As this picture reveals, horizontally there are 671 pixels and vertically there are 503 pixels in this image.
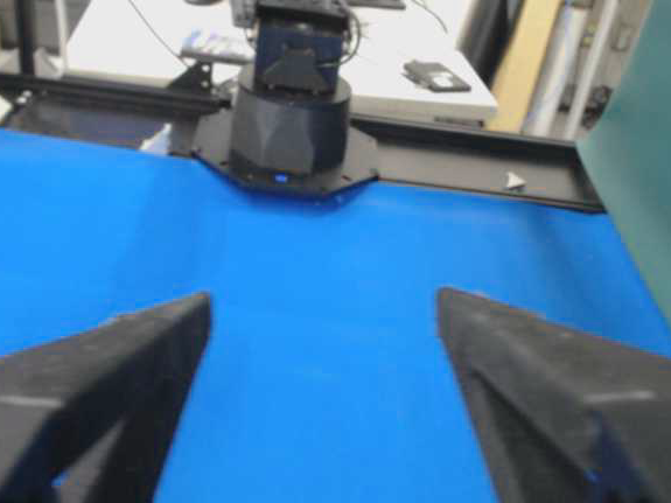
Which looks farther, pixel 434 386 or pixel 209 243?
pixel 209 243

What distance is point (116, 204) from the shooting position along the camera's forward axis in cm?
68.9

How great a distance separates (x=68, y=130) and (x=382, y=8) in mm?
818

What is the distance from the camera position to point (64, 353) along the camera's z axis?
108mm

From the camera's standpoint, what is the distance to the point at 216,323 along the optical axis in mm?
581

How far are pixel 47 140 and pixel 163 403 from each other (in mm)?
690

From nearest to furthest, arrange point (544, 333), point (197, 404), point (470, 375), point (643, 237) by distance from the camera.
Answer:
1. point (544, 333)
2. point (470, 375)
3. point (197, 404)
4. point (643, 237)

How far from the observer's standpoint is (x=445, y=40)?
4.445 ft

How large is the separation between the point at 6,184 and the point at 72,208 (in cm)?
6.7

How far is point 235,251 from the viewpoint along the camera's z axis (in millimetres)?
667

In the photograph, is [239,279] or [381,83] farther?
[381,83]

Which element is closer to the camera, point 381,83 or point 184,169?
point 184,169

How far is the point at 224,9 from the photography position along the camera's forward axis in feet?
4.347

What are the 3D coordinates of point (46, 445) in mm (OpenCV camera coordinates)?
(-33, 22, 85)

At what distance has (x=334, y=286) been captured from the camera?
25.62 inches

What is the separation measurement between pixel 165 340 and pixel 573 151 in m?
0.867

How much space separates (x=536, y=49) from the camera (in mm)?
2174

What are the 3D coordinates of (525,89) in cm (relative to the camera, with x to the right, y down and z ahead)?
(55.7, -47.5, 223.3)

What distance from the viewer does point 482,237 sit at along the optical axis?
0.746 meters

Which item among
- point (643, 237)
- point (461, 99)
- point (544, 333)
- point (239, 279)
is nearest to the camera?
point (544, 333)

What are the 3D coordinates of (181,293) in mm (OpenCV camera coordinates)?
(-123, 34, 605)

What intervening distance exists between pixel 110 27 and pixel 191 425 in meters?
0.832

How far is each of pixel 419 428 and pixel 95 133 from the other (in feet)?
1.583
